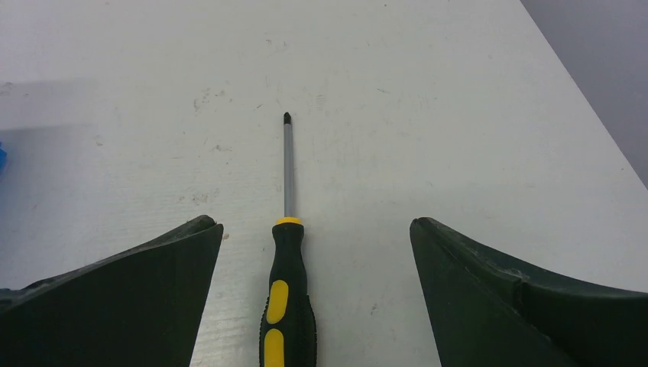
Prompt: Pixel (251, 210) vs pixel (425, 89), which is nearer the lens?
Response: pixel (251, 210)

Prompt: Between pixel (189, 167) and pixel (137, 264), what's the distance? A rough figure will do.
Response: 7 inches

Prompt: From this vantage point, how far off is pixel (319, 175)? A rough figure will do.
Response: 10 inches

